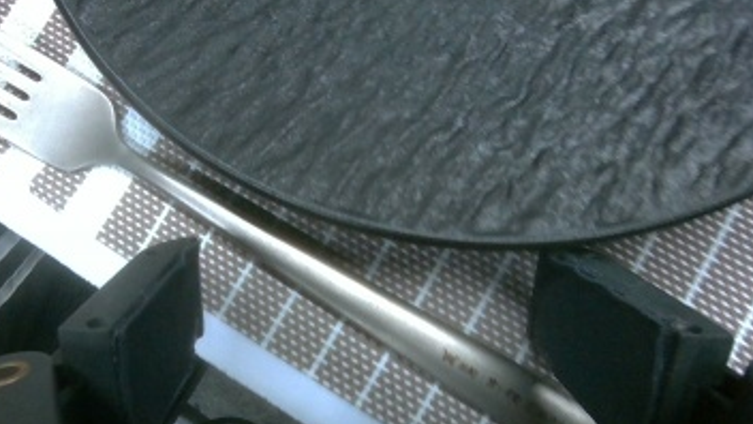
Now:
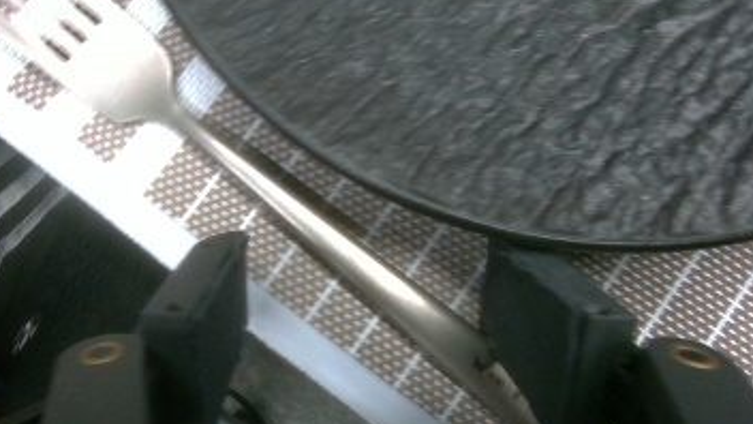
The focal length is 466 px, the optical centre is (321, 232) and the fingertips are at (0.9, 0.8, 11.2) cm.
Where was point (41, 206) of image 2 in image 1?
[30, 258]
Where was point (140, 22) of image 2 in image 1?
[77, 74]
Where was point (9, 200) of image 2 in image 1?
out of view
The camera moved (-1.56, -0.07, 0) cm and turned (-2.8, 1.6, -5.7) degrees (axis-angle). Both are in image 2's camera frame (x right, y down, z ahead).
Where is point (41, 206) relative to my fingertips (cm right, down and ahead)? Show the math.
In image 1: (30, 258)
Lens distortion: small
With the camera's turn undone = (30, 258) rotated by (2.8, -1.6, 5.7) degrees = (12, 205)
Parallax in x = 12 − 41 = -29 px
Pixels from centre = 12 − 321 = -309 px
Depth = (focal length × move right − pixels from centre × move ahead) / parallax = (466 × (-1.56) − (-309) × 0) / (-29) = (-726.96 − 0) / (-29) = -726.96 / (-29) = 25.1 cm
Right of the camera = (x − centre x) × depth / focal length = (41 − 321) × 25.1 / 466 = -15.1 cm
Down from the camera = (y − centre y) × depth / focal length = (206 − 232) × 25.1 / 466 = -1.4 cm
Offset = (right, down, depth) − fingertips = (-15.1, -1.4, 25.1) − (0.9, 0.8, 11.2) = (-16.0, -2.2, 13.9) cm
Between the fingers? no
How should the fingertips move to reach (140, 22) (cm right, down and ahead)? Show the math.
In image 1: (77, 74)
Lens distortion: small
With the camera's turn undone = (77, 74) rotated by (2.8, -1.6, 5.7) degrees = (74, 20)
Parallax in x = 74 − 140 = -66 px
Pixels from centre = 74 − 321 = -247 px
Depth = (focal length × move right − pixels from centre × move ahead) / parallax = (466 × (-1.56) − (-247) × 0) / (-66) = (-726.96 − 0) / (-66) = -726.96 / (-66) = 11.0 cm
Right of the camera = (x − centre x) × depth / focal length = (140 − 321) × 11.0 / 466 = -4.3 cm
Down from the camera = (y − centre y) × depth / focal length = (22 − 232) × 11.0 / 466 = -5.0 cm
Offset = (right, down, depth) − fingertips = (-4.3, -5.0, 11.0) − (0.9, 0.8, 11.2) = (-5.2, -5.8, -0.2) cm
Between the fingers? no
